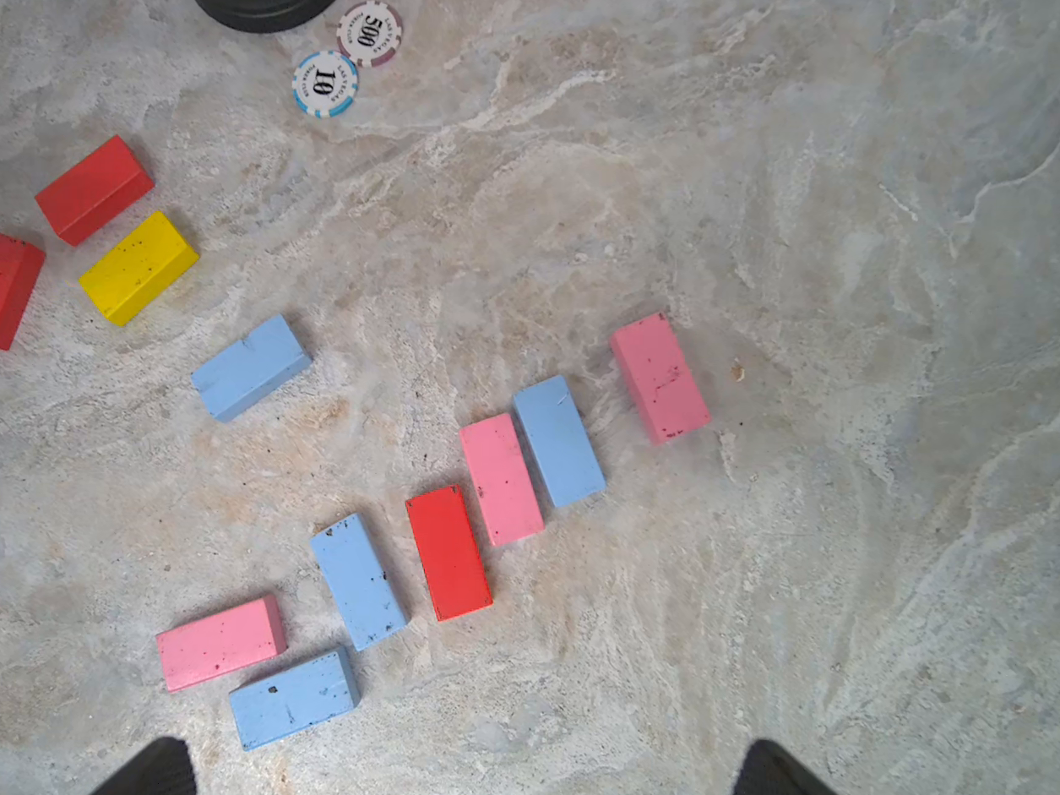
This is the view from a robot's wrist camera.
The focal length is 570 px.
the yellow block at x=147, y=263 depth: 0.326 meters
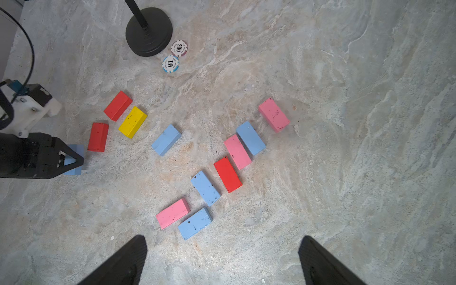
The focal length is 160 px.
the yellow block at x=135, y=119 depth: 0.348 meters
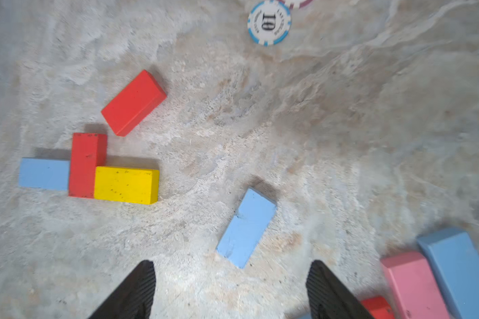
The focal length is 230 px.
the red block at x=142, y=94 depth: 0.219 meters
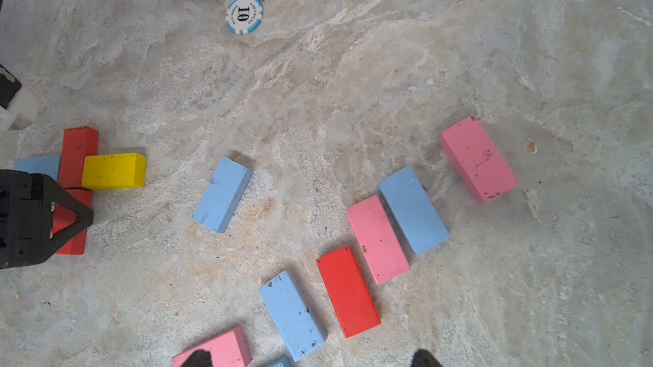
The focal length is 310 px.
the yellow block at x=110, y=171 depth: 0.306 meters
